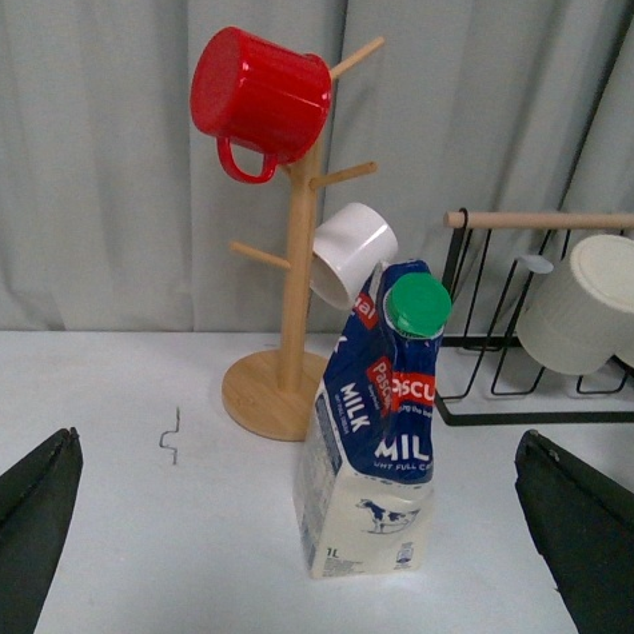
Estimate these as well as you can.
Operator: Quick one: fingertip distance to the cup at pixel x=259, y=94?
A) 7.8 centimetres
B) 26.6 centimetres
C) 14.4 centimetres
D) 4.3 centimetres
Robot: B
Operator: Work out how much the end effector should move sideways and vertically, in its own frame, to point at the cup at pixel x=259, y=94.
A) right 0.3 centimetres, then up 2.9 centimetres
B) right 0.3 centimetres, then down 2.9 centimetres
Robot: A
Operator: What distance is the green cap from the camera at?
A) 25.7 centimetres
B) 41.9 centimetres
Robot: A
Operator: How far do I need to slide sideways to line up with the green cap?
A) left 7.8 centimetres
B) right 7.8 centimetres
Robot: B
